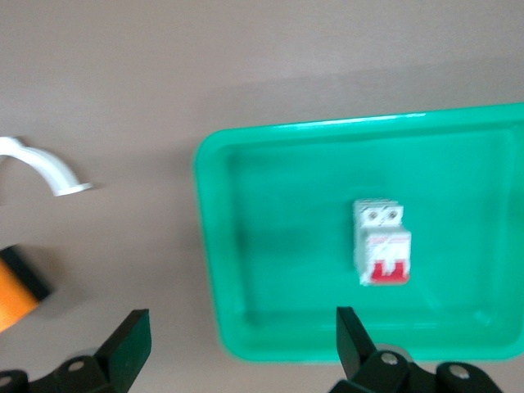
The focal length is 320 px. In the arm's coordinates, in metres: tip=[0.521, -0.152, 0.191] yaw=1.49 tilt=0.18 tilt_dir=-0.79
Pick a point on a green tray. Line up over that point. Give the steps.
Green tray: at (279, 187)
Going straight down, the gripper lands at: (271, 210)
Offset right in the picture ≈ 0.008 m
Offset up in the picture ≈ 0.025 m
Picture right, in the arm's axes = (cos(yaw), sin(yaw)) = (cos(1.49), sin(1.49)) = (0.081, 0.997)
Picture up, in the arm's axes = (-sin(yaw), cos(yaw)) = (-0.997, 0.081)
Move = offset right × picture right + offset up × picture up = 0.008 × (0.081, 0.997) + 0.025 × (-0.997, 0.081) = (-0.024, 0.010) m
New position = tip + move = (0.521, -0.152) + (-0.024, 0.010) = (0.497, -0.142) m
Length of the move = √((-0.024)² + 0.010²) = 0.026 m
Lined up to begin with (within 0.02 m)? 0.026 ≥ 0.02, so no
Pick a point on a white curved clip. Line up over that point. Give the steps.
White curved clip: at (62, 182)
Going straight down, the gripper lands at: (271, 210)
Offset right in the picture ≈ -0.223 m
Offset up in the picture ≈ 0.034 m
Picture right, in the arm's axes = (cos(yaw), sin(yaw)) = (cos(1.49), sin(1.49)) = (0.081, 0.997)
Picture up, in the arm's axes = (-sin(yaw), cos(yaw)) = (-0.997, 0.081)
Move = offset right × picture right + offset up × picture up = -0.223 × (0.081, 0.997) + 0.034 × (-0.997, 0.081) = (-0.052, -0.220) m
New position = tip + move = (0.521, -0.152) + (-0.052, -0.220) = (0.469, -0.372) m
Length of the move = √((-0.052)² + (-0.220)²) = 0.226 m
Lined up to begin with (within 0.02 m)? 0.226 ≥ 0.02, so no
